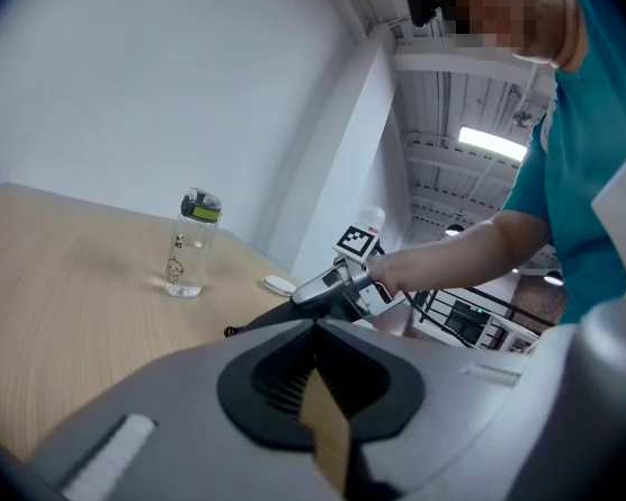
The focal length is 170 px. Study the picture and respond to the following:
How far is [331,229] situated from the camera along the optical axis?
1.054 meters

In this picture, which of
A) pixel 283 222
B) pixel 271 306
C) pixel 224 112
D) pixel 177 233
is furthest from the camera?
pixel 283 222

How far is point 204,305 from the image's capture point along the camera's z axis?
0.238 meters

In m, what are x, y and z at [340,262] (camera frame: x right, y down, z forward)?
(0.046, 0.021, 0.281)

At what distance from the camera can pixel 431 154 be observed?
6.831ft

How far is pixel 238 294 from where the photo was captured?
1.025ft

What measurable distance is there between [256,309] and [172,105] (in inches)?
28.88

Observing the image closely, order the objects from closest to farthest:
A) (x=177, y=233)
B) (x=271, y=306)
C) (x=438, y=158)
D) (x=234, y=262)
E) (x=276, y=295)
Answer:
(x=177, y=233)
(x=271, y=306)
(x=276, y=295)
(x=234, y=262)
(x=438, y=158)

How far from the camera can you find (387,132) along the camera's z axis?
5.624ft

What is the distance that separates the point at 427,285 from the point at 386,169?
7.494 feet

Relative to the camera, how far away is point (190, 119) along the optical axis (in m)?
0.443

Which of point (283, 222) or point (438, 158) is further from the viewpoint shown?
point (438, 158)

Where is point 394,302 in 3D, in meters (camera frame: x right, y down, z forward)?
(0.130, 0.083, 0.253)

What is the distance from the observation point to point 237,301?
0.290 metres

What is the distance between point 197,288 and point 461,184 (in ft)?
13.469

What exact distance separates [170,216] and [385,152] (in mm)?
2259

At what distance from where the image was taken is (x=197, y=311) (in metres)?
0.220

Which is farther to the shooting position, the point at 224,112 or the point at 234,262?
the point at 224,112

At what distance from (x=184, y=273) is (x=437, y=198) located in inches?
177.85

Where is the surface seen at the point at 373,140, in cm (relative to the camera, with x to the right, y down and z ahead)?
(43.9, -78.6, 104.6)

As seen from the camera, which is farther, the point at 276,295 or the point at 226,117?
the point at 226,117

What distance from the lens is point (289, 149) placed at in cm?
85.1

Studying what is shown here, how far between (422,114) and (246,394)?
2.731 metres
